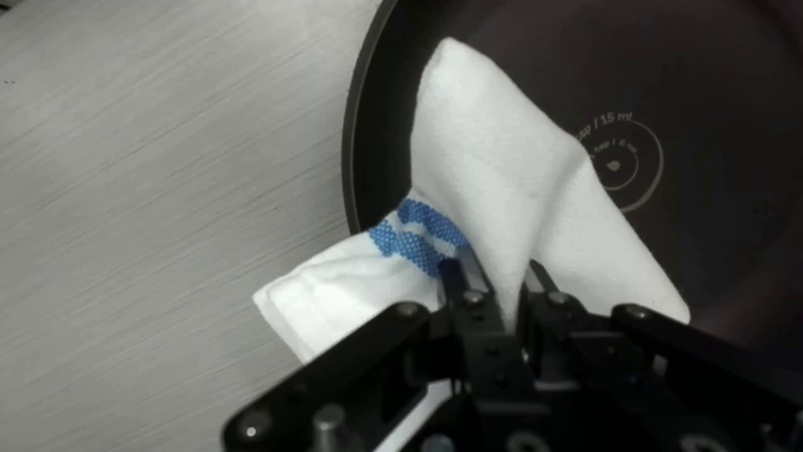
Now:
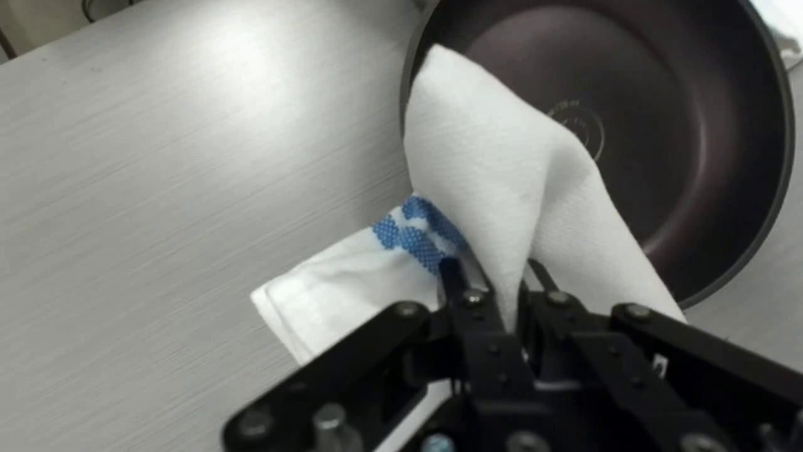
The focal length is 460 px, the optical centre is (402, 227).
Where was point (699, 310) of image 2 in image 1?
hidden
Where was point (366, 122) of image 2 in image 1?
[329, 138]
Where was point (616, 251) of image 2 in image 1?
moved
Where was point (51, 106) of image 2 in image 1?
out of view
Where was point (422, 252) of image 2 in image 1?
moved
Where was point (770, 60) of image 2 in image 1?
out of view
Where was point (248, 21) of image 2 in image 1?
out of view
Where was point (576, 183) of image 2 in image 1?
moved
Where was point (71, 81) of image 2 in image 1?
out of view
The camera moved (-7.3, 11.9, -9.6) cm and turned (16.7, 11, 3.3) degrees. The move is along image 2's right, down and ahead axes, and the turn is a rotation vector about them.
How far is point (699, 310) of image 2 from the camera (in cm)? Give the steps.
Same point in image 1: hidden, so can't triangulate
Depth by eye ≈ 40.1 cm
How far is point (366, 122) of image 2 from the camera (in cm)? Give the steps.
Same point in image 1: (329, 138)
Lens distortion: small
With the camera's turn undone = (329, 138) rotated by (-16.7, -11, -3.3) degrees = (234, 280)
Shift in y = 280 − 122 = 158 px
Pixels from centre = 280 − 227 = 53 px
Depth = (focal length × move down − pixels from centre × move ahead) / shift = (460 × 11.9 − 53 × (-9.6)) / 158 = (5474 − (-508.8)) / 158 = 5982.8 / 158 = 37.9 cm
